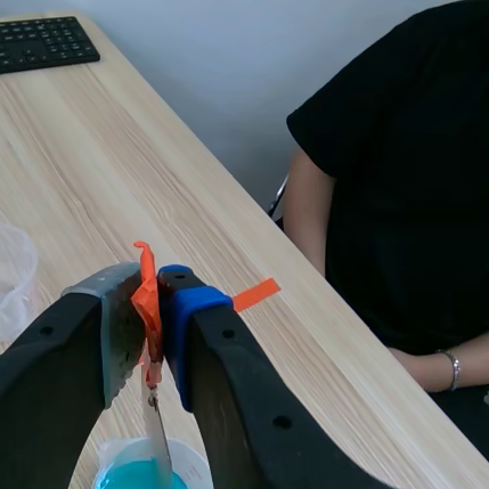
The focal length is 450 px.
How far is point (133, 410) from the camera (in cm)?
42.4
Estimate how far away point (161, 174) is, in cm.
61.6
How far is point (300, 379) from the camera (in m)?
0.478
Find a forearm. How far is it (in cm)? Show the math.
Pixel: (309, 188)
Edges: (284, 210), (328, 214)
Apparent size = √((328 - 284)² + (214 - 210)²) = 44 px
Real size ≈ 7.3 cm
Depth = focal length × real size / apparent size = 450 × 7.3 / 44 = 74.7 cm
